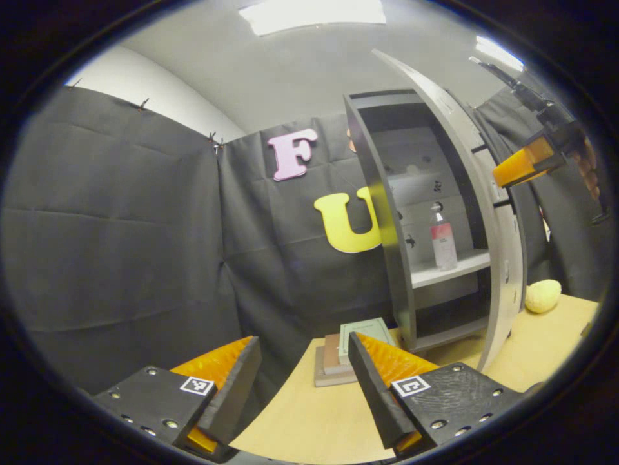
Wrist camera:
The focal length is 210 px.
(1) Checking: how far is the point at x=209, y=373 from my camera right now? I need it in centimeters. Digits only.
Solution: 7.9
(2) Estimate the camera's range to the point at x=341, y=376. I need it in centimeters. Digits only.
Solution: 50.2
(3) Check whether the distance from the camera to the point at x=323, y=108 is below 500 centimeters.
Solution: Yes.
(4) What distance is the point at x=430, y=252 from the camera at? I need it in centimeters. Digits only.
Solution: 71.4
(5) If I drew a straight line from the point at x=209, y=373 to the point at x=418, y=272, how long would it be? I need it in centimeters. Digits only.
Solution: 66.3
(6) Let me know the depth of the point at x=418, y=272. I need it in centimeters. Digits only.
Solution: 59.5
